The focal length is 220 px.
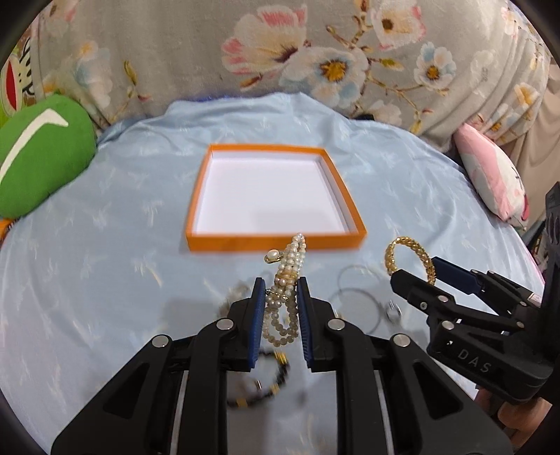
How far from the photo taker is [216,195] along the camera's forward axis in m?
0.298

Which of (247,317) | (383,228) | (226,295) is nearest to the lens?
(247,317)

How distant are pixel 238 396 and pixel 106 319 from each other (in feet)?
0.504

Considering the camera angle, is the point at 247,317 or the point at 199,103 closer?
the point at 247,317

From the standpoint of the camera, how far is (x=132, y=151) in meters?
0.344

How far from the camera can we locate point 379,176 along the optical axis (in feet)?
1.301

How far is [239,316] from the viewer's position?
0.272 ft

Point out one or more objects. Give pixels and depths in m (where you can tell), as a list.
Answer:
- dark beaded bracelet (265, 389)
- open gold chain bangle (411, 257)
- green cushion (38, 154)
- multi-strand pearl bracelet (288, 276)
- orange box (275, 242): 0.231 m

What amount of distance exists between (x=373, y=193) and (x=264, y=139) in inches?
9.18

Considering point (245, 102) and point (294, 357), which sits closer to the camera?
point (294, 357)

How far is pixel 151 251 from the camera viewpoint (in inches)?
8.71

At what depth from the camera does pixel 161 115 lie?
411 millimetres

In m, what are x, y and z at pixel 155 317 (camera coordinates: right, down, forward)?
(-0.121, 0.087, 0.171)

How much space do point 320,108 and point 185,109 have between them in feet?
0.989

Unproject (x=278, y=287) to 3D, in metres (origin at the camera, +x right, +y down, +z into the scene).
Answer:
(-0.001, 0.035, 0.123)

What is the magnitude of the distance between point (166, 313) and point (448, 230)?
0.456 meters

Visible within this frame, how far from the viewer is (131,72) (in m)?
0.296

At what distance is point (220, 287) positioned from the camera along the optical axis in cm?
20.6
